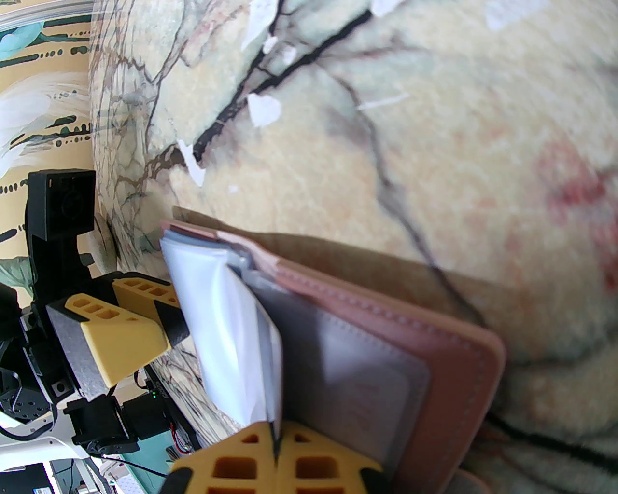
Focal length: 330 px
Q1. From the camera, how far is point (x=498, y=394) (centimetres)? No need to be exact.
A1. 5 centimetres

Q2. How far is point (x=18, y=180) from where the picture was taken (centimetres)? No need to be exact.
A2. 47 centimetres

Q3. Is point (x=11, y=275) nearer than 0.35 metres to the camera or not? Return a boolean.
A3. False

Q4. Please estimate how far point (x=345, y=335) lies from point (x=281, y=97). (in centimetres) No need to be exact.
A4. 6 centimetres

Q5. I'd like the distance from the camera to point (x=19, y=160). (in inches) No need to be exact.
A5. 18 inches

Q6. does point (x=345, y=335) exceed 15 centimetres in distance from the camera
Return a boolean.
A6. False

